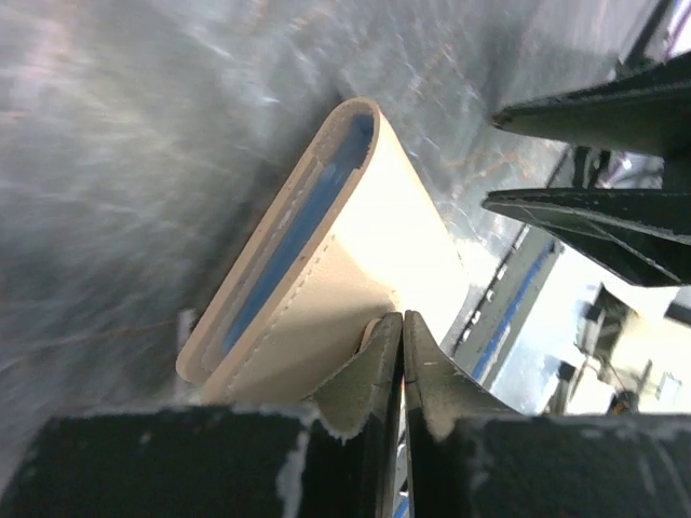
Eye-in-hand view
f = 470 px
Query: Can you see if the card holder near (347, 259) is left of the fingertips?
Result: Yes.
